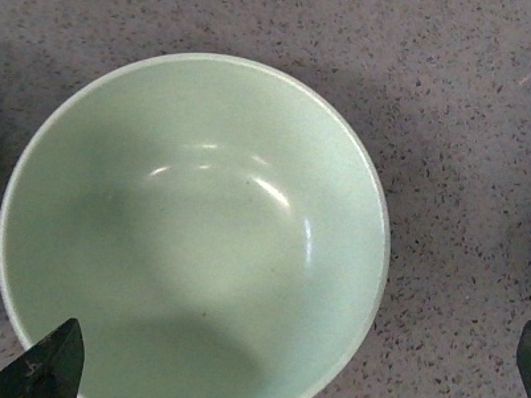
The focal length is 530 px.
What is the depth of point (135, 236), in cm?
23.1
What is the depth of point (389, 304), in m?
0.23
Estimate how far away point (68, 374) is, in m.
0.09
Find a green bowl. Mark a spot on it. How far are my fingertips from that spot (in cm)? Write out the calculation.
Where the fingertips would meet: pixel (288, 333), depth ≈ 10.0 cm
Green bowl: pixel (195, 209), depth ≈ 23.1 cm
Ahead = object depth - fingertip depth = 23.1 - 10.0 = 13.1 cm
Right of the fingertips ≈ -3.0 cm
Down from the fingertips ≈ -2.5 cm
Straight-line distance = sqrt(ahead^2 + right^2 + down^2) = sqrt(13.1^2 + (-3.0)^2 + (-2.5)^2) = 13.7 cm
